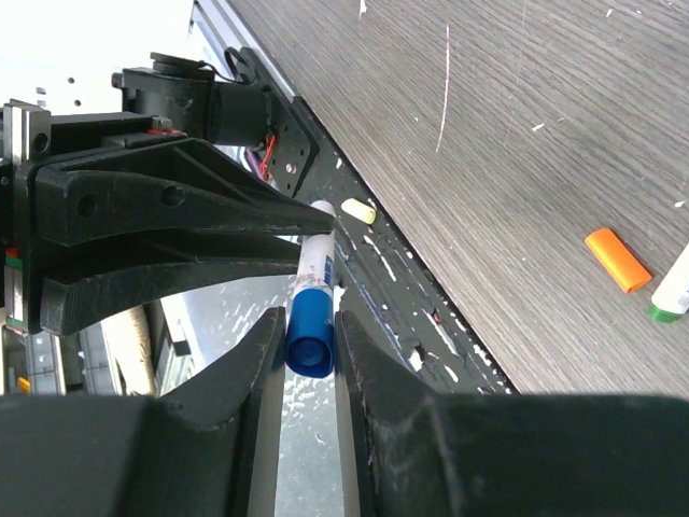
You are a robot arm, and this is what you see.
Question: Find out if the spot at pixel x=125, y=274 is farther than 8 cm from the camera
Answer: Yes

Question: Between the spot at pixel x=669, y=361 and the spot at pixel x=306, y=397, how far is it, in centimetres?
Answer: 33

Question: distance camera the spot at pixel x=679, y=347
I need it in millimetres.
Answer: 208

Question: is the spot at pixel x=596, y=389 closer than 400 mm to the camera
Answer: Yes

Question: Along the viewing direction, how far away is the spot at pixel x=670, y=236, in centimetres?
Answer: 21

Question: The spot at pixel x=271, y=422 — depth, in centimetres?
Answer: 8

